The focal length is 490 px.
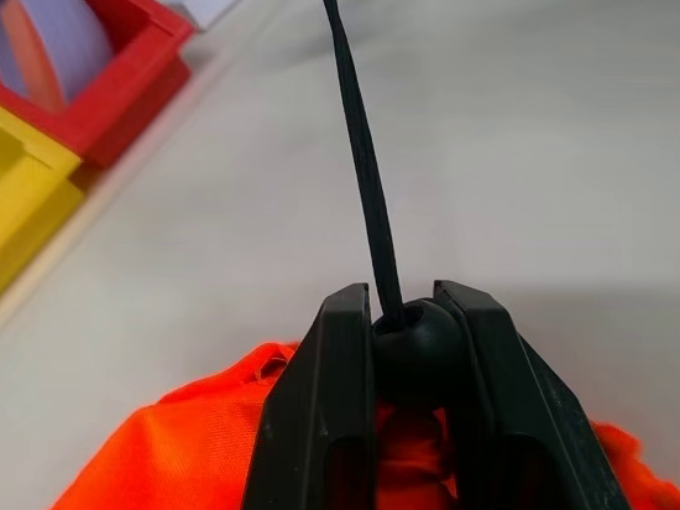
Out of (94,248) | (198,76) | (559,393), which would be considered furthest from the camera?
(198,76)

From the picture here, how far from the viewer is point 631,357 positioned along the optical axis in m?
0.093

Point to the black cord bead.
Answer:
(408, 344)

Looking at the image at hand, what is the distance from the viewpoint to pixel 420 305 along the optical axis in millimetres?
81

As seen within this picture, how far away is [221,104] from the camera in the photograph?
0.977 feet

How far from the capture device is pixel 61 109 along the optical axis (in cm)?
33.1

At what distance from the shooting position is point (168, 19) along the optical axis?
33.5 centimetres

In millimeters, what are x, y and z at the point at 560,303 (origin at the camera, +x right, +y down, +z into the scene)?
(50, 11, 108)

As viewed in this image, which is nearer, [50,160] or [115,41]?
[50,160]

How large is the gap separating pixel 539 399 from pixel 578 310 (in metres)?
0.049

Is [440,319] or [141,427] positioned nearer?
[440,319]

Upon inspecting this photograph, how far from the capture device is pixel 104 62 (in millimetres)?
345

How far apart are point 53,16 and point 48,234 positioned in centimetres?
14.3

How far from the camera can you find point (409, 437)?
0.267 feet

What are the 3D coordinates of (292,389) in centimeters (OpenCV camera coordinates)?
(-0.6, 1.9, 6.7)

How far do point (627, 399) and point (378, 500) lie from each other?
0.049m

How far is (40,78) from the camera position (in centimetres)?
33.4

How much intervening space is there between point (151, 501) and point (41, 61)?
326 millimetres
